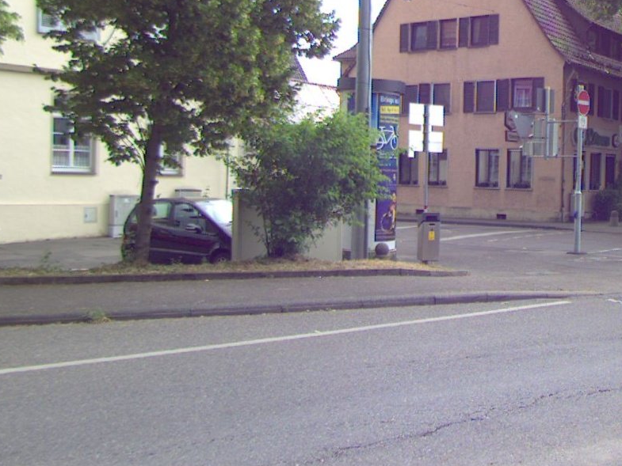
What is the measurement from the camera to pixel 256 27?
11.4m

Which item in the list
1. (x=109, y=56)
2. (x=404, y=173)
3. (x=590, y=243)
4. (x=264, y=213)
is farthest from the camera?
(x=404, y=173)

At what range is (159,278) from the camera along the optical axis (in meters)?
10.7

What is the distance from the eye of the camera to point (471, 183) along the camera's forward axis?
33936 mm

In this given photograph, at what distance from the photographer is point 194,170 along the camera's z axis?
26.5 m

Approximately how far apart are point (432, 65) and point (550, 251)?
1947cm

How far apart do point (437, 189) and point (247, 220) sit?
23.7 m

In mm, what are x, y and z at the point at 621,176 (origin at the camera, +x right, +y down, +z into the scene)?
(14438, -2532, 34588)

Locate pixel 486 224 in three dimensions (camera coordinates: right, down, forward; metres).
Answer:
(6.24, -0.28, 27.27)

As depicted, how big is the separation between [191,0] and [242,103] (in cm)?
225

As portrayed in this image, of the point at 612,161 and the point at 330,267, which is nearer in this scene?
the point at 330,267

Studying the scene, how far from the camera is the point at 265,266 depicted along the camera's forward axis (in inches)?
451

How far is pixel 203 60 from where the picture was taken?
10689 millimetres

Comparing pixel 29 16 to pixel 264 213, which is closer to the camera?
pixel 264 213

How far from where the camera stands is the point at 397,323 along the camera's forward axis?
856 centimetres

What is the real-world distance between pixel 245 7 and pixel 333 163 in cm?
266

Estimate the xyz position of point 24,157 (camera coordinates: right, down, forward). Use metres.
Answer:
(-7.62, -2.04, 23.38)

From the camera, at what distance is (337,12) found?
461 inches

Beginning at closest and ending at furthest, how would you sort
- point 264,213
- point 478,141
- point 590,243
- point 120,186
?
1. point 264,213
2. point 590,243
3. point 120,186
4. point 478,141

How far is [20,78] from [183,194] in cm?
556

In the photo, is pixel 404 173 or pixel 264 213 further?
pixel 404 173

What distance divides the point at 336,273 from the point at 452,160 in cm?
2434

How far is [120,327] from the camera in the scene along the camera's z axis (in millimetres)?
8187
